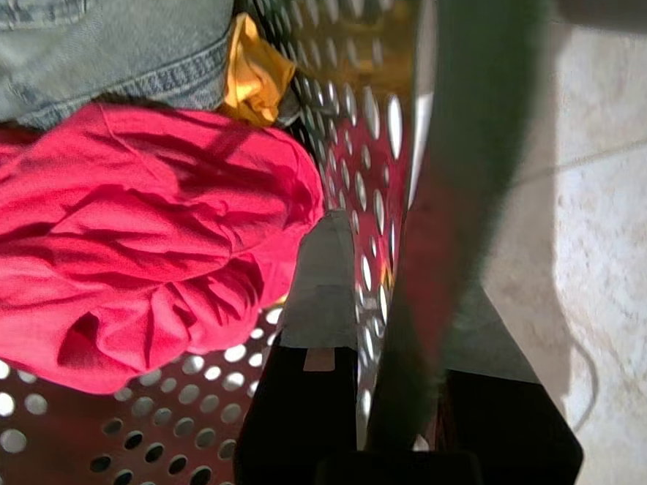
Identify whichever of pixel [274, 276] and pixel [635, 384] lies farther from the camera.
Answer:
pixel [635, 384]
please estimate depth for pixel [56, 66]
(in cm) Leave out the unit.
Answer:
23.3
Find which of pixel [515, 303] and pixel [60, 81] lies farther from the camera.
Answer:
pixel [515, 303]
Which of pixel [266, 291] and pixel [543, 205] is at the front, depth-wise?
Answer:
pixel [266, 291]
